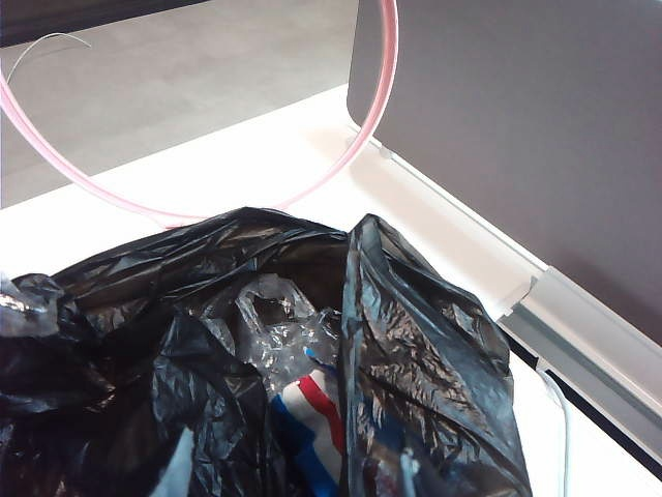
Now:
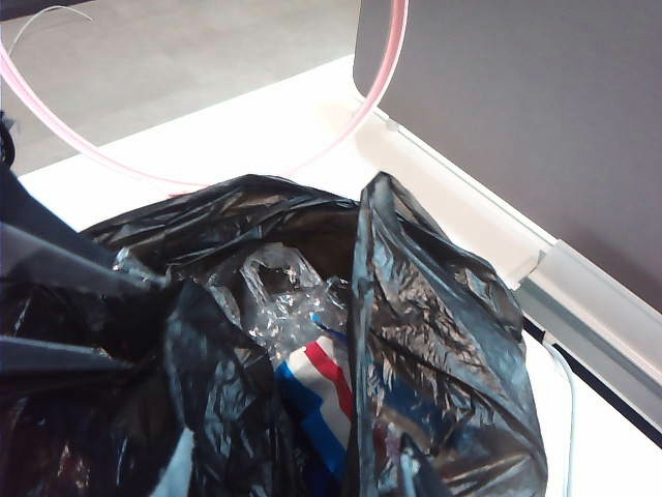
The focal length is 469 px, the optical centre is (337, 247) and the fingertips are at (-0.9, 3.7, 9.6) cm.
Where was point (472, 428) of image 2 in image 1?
[459, 464]
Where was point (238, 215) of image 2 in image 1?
[234, 247]
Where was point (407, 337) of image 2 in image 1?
[395, 375]
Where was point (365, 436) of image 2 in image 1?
[355, 477]
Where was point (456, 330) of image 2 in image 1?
[442, 368]
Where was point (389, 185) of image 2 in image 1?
[376, 226]
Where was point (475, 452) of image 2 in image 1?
[463, 489]
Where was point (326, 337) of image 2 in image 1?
[319, 370]
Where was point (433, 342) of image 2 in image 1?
[421, 380]
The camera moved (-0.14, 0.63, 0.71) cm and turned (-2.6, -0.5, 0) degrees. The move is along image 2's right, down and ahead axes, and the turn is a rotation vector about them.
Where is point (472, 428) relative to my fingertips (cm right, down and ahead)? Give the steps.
In image 1: (459, 464)
Lens distortion: small
Without the rotation = (459, 464) rotated by (2.6, 0.5, 0) degrees = (461, 439)
Parallax in x = 461 - 472 = -11 px
Pixels from centre = 461 - 337 = 124 px
Depth = (focal length * move right - pixels from centre * move ahead) / parallax = (469 * (-0.14) - 124 * 0.71) / (-11) = (-65.66 - 88.04) / (-11) = -153.7 / (-11) = 14.0 cm
Right of the camera = (x - centre x) * depth / focal length = (472 - 337) * 14.0 / 469 = 4.0 cm
Down from the camera = (y - centre y) * depth / focal length = (428 - 247) * 14.0 / 469 = 5.4 cm
From the fingertips = (right, down, depth) - fingertips = (4.0, 5.4, 14.0) - (-0.9, 3.7, 9.6) = (4.9, 1.7, 4.4) cm
Between the fingers? no
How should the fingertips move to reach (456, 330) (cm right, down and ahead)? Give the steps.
In image 1: (442, 368)
Lens distortion: small
Without the rotation = (442, 368) rotated by (2.6, 0.5, 0) degrees = (445, 346)
Parallax in y = 346 - 330 = 16 px
Pixels from centre = 346 - 247 = 99 px
Depth = (focal length * move down - pixels from centre * move ahead) / parallax = (469 * 0.63 - 99 * 0.71) / 16 = (295.47 - 70.29) / 16 = 225.18 / 16 = 14.1 cm
Right of the camera = (x - centre x) * depth / focal length = (456 - 337) * 14.1 / 469 = 3.6 cm
Down from the camera = (y - centre y) * depth / focal length = (330 - 247) * 14.1 / 469 = 2.5 cm
From the fingertips = (right, down, depth) - fingertips = (3.6, 2.5, 14.1) - (-0.9, 3.7, 9.6) = (4.5, -1.2, 4.5) cm
Between the fingers? no
